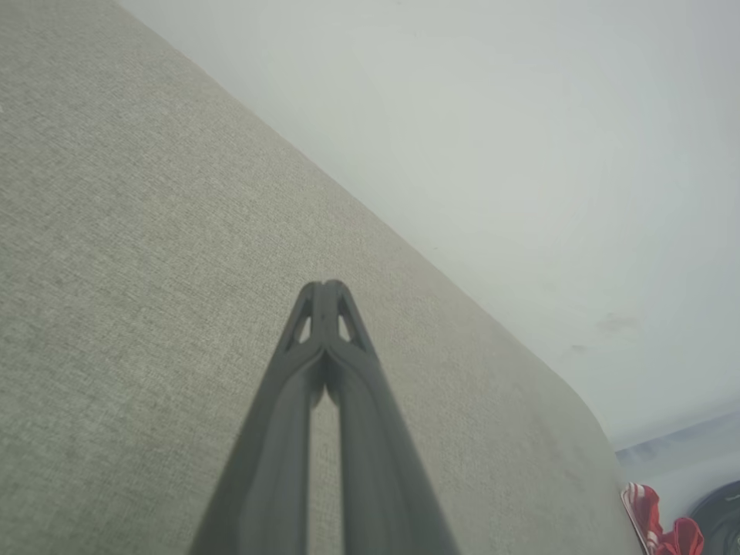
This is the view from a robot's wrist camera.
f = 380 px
Is pixel (597, 267) nearer to the camera than pixel (322, 80), or the other way round?
pixel (322, 80)
From the camera, how far is pixel (431, 49)?
20.6 inches
Is pixel (50, 428) less than 3 inches away from where the picture was taken? (Y/N)
N
How far is pixel (322, 80) from pixel (50, 428)?
21.5 inches
Range to pixel (251, 99)?
22.3 inches
I'm checking: pixel (190, 415) further than 3 inches from the camera? (Y/N)
Y
Camera-to-pixel (326, 485) range?
7.9 inches
